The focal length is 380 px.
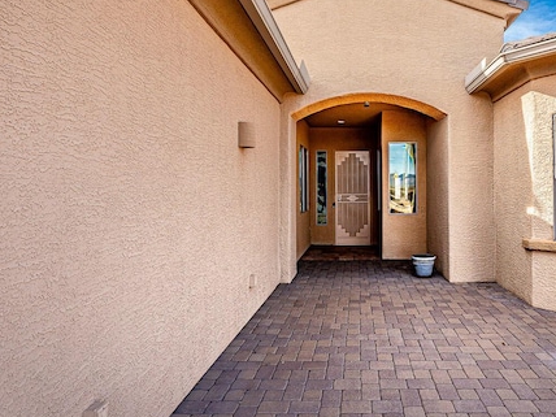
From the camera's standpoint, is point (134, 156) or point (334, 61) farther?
point (334, 61)

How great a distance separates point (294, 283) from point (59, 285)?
17.3 feet

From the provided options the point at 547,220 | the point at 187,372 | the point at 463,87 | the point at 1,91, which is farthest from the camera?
the point at 463,87

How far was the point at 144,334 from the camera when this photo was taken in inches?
102

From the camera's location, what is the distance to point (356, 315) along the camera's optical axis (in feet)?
16.8

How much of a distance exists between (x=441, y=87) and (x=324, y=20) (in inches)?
94.2

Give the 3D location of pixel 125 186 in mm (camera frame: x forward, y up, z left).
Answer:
(2369, 137, 902)

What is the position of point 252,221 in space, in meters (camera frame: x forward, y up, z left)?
(5.17, -0.17, 0.32)

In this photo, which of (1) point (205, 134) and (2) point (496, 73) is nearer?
(1) point (205, 134)

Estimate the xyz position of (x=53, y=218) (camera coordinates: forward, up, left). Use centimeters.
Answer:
(182, -4, 100)

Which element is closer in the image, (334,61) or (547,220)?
(547,220)

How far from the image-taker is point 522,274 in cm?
538

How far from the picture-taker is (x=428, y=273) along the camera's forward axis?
6948mm

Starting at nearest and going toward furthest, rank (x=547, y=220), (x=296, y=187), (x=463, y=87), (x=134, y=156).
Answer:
(x=134, y=156) → (x=547, y=220) → (x=463, y=87) → (x=296, y=187)

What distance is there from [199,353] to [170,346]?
0.60m

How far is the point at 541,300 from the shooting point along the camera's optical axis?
5.01m

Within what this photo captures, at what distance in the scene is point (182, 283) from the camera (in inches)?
123

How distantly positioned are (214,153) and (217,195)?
1.36ft

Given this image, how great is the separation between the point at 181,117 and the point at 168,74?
0.35 metres

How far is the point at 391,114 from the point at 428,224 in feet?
8.57

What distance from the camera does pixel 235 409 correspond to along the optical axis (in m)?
3.05

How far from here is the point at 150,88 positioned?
2.59 m

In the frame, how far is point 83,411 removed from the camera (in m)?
2.06
